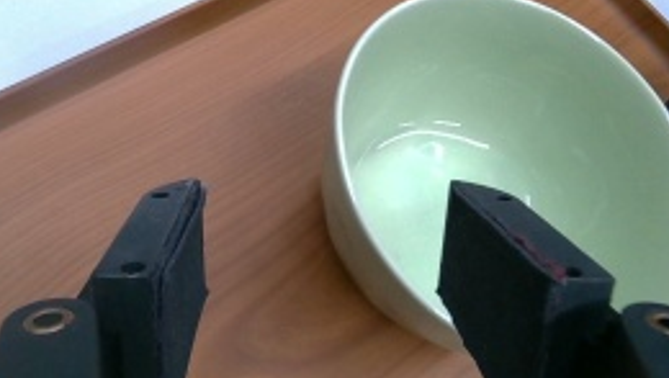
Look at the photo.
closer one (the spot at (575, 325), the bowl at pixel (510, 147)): the spot at (575, 325)
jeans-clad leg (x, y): not in view
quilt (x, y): not found
